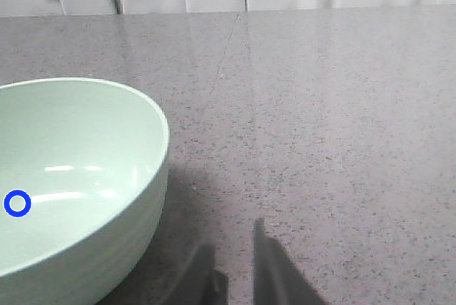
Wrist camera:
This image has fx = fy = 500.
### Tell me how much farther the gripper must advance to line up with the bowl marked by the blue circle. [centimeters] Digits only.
24.6

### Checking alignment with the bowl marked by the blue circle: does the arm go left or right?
left

